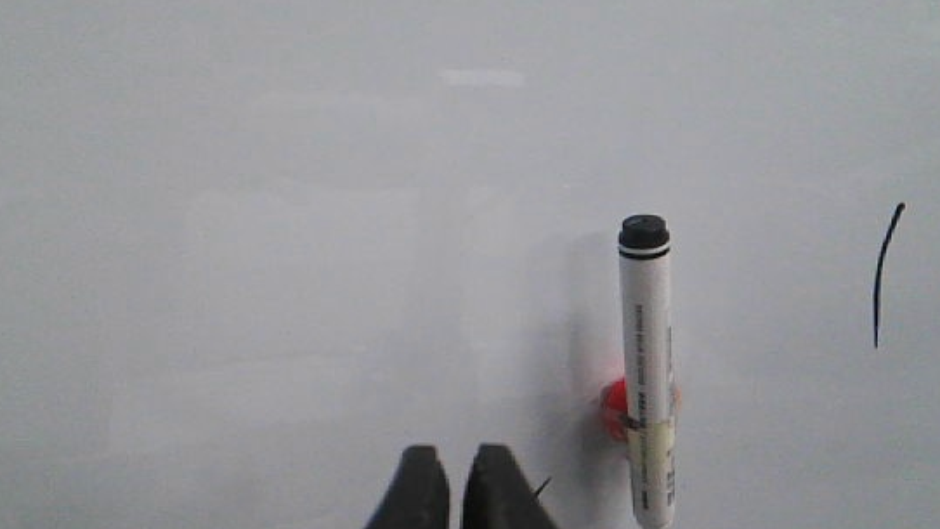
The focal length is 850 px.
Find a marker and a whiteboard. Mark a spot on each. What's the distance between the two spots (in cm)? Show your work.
Marker: pixel (642, 241), depth ≈ 24.4 cm
Whiteboard: pixel (280, 163), depth ≈ 22.5 cm
Gap across the image ≈ 10.1 cm
Depth gap = 24.4 − 22.5 = 1.9 cm
Total distance = √(gap across the image² + depth gap²) = √(10.1² + 1.9²) = 10.3 cm
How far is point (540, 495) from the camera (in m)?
0.303
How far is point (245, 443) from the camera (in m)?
0.250
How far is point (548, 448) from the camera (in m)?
0.296
